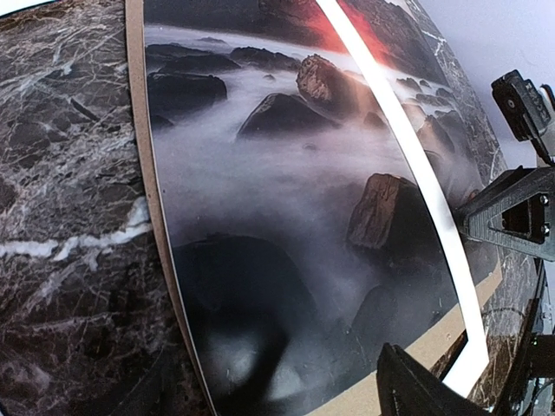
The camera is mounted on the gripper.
> Please say if the board near (x=301, y=250) is on the left or right of the tool.
right
